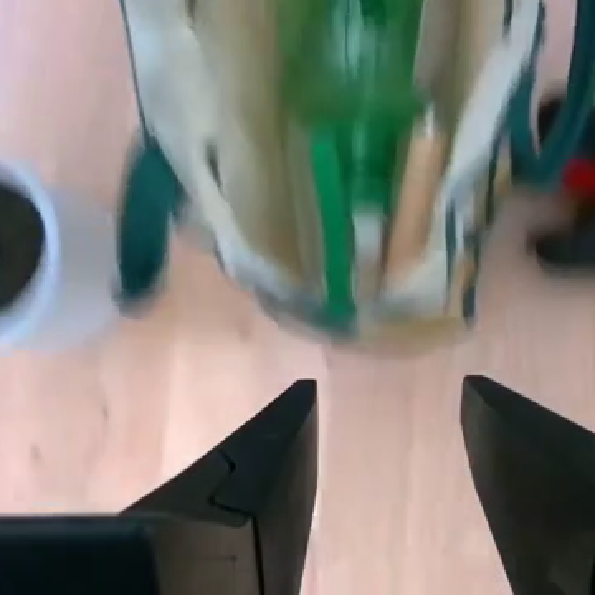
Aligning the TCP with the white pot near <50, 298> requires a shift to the left.
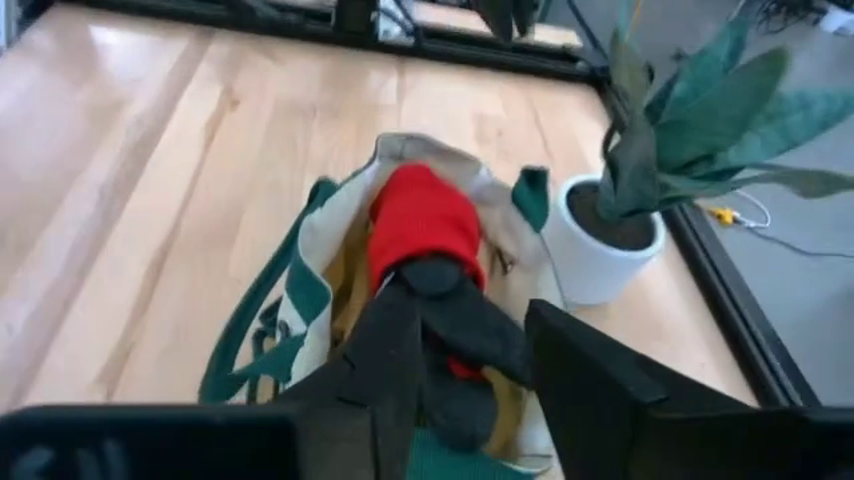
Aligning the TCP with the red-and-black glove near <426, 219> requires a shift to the left.
